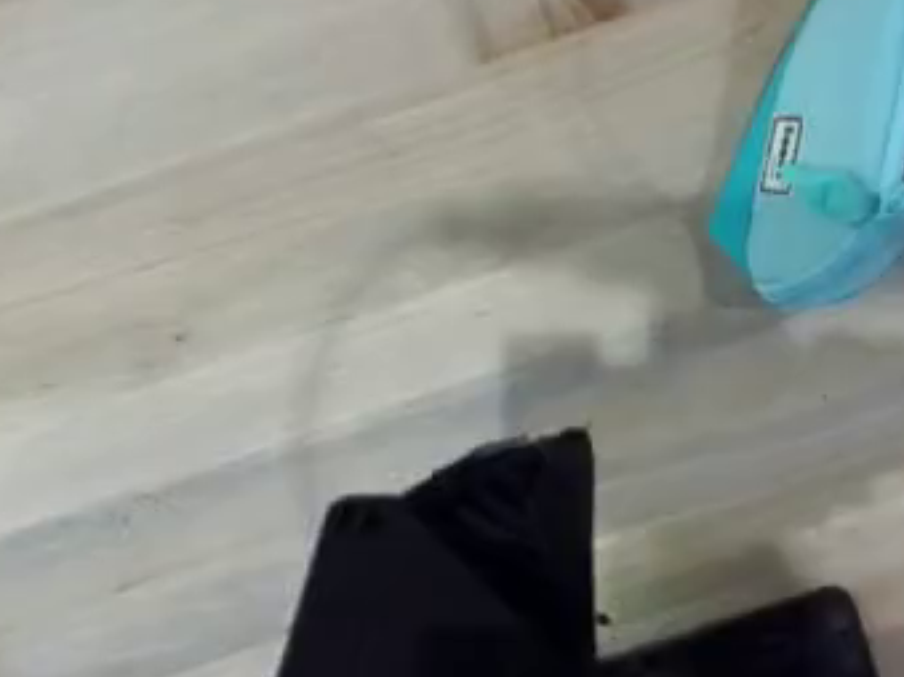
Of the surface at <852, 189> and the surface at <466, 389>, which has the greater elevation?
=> the surface at <852, 189>
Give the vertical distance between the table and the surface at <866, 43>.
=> 67 mm
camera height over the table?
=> 463 mm
